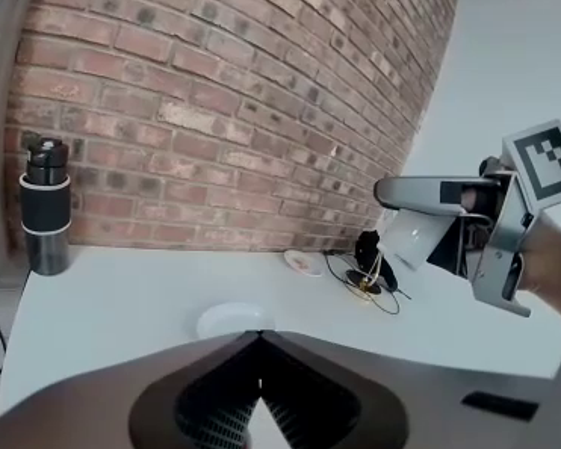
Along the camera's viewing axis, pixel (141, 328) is 13.1 inches out.
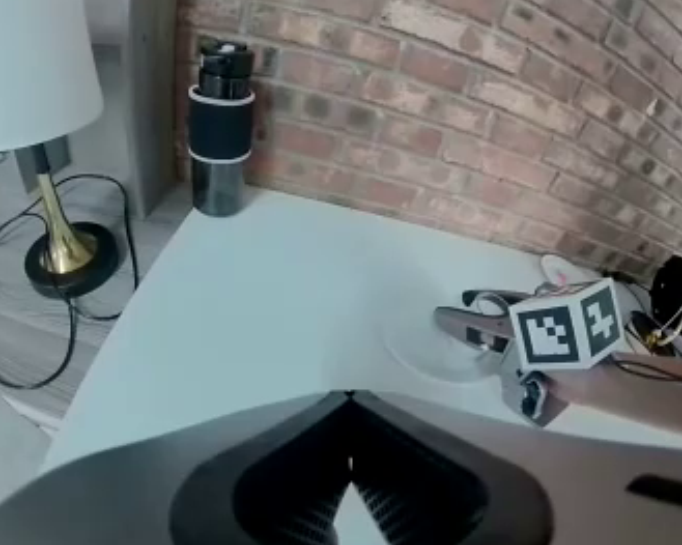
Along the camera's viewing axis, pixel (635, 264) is 26.7 inches out.
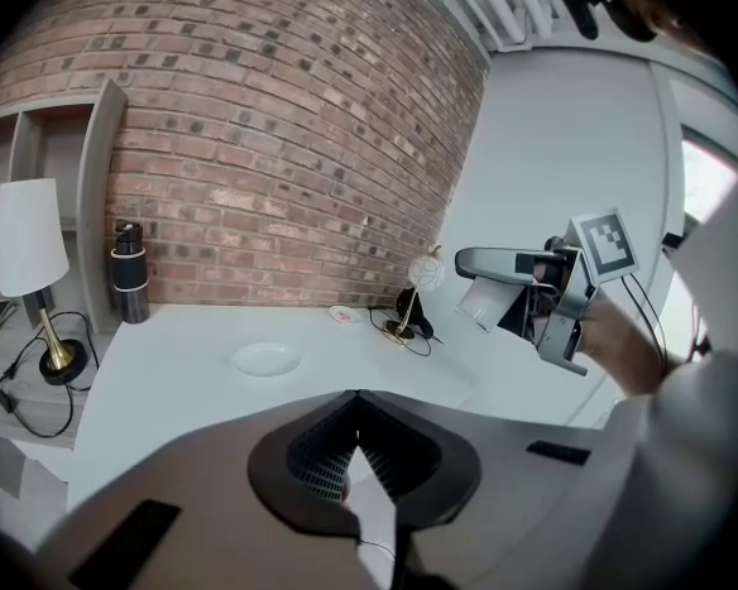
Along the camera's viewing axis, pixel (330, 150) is 21.1 inches out.
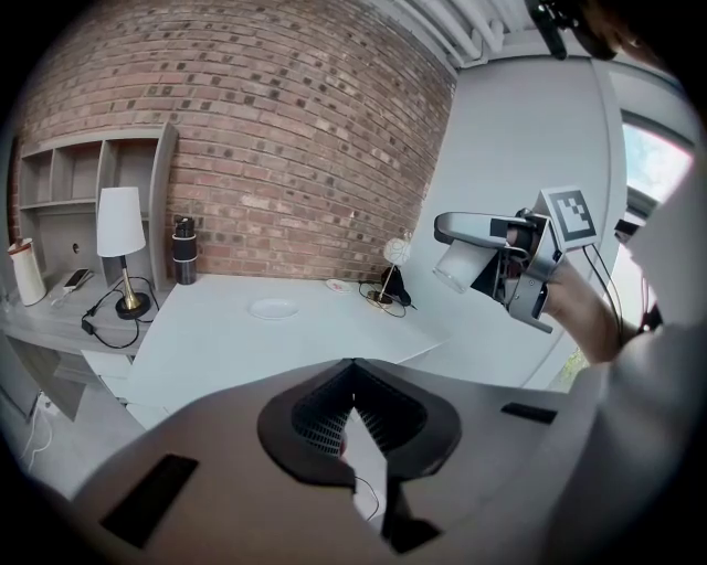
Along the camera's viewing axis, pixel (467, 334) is 32.6 inches out.
